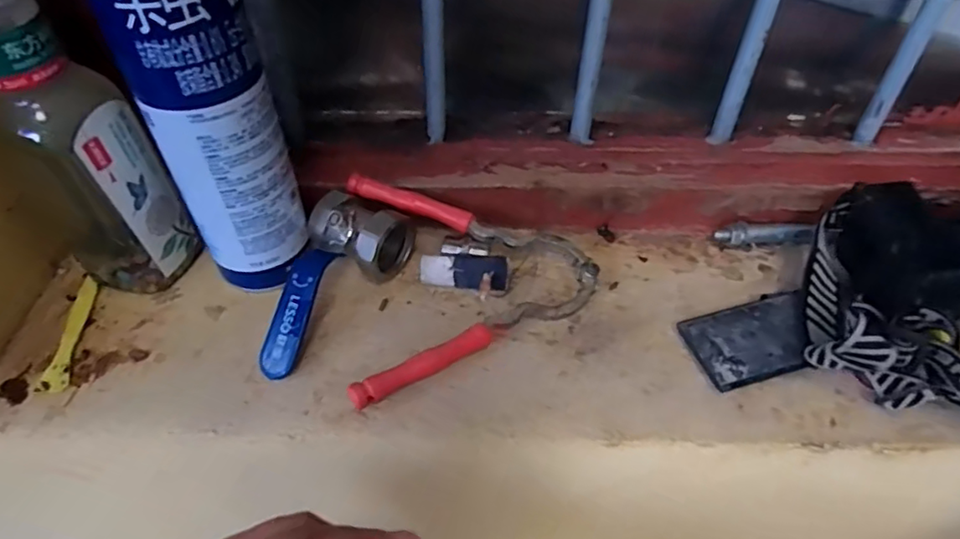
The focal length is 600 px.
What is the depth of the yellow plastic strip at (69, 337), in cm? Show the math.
Endpoints: (97, 282), (49, 392)
True size: about 7.5 cm
Size in the image = sqrt((97 - 49)^2 + (392 - 282)^2) = 120 px
Distance = focal length * true size / size in the image = 600 * 7.5 / 120 = 37.5 cm
